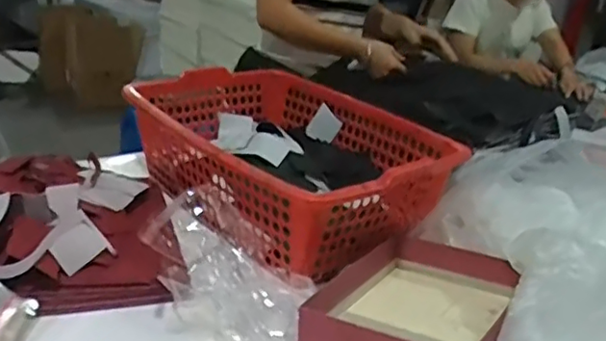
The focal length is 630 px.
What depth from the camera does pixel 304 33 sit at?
153.1cm

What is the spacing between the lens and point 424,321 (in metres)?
0.849

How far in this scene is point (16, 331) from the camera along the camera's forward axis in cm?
77.3

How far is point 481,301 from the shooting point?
2.950 feet

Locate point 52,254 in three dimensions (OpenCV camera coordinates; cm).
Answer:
(-32.4, 10.9, 81.4)

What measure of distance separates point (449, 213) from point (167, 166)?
50.4 centimetres

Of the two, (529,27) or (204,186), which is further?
(529,27)

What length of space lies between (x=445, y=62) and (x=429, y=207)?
1.853 ft

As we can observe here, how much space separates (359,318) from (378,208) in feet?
0.527

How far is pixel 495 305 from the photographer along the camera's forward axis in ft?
2.922

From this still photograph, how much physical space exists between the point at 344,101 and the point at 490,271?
1.540 ft

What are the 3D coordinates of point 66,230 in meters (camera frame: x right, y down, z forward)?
(-0.315, 0.080, 0.840)

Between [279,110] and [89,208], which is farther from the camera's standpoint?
[279,110]

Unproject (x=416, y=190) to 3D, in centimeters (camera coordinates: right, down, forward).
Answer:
(19.2, 3.3, 106.3)

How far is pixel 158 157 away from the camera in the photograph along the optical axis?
3.702ft

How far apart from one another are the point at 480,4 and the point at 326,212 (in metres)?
1.524

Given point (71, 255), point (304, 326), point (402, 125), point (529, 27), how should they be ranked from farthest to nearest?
point (529, 27) → point (402, 125) → point (71, 255) → point (304, 326)

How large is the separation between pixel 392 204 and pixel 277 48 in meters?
0.667

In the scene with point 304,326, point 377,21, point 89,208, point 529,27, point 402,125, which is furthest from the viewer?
point 529,27

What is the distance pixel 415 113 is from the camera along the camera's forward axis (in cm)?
128.0

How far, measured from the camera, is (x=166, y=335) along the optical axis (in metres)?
0.803

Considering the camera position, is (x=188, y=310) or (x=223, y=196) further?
(x=223, y=196)

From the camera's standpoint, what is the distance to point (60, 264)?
818 millimetres
